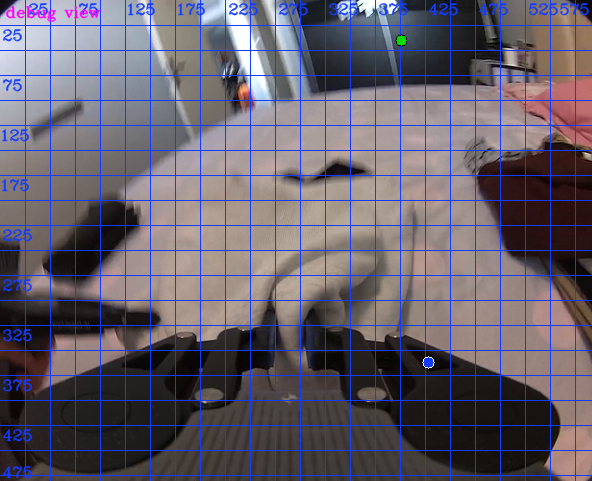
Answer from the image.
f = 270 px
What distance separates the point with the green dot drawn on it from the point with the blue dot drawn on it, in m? ~2.388 metres
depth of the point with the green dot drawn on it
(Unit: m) ~1.572 metres
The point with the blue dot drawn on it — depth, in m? ~0.073 metres
